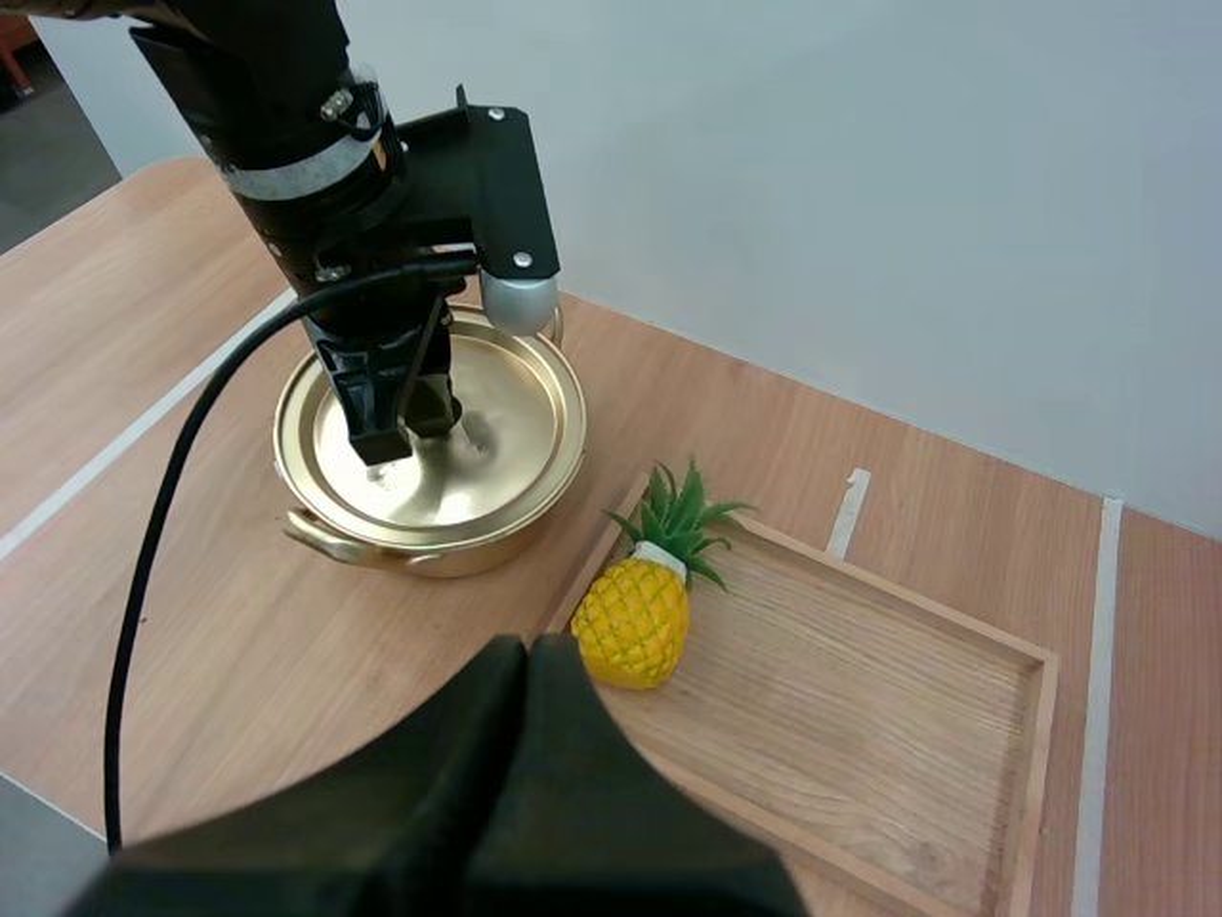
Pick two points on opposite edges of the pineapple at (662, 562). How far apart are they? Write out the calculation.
Real size ≈ 12.3 cm
Endpoints: (619, 686), (696, 468)
Size in the image = sqrt((696 - 619)^2 + (686 - 468)^2) = 231 px
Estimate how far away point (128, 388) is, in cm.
50.5
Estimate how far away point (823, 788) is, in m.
0.372
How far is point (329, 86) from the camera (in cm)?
21.9
